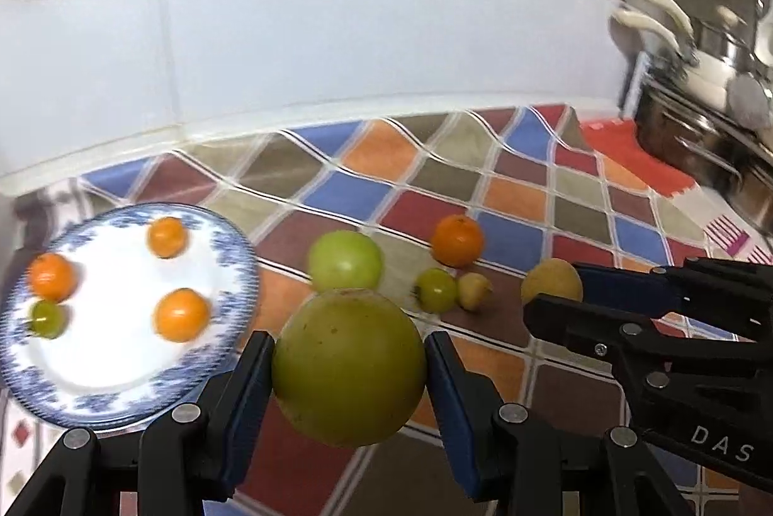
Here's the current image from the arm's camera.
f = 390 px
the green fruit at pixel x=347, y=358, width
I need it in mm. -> Approximately 43 mm
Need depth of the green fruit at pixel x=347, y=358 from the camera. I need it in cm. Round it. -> Approximately 10 cm
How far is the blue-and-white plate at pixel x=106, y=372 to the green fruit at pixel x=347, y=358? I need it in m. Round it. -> Approximately 0.19 m
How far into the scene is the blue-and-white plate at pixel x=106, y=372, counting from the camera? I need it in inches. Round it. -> Approximately 8 in
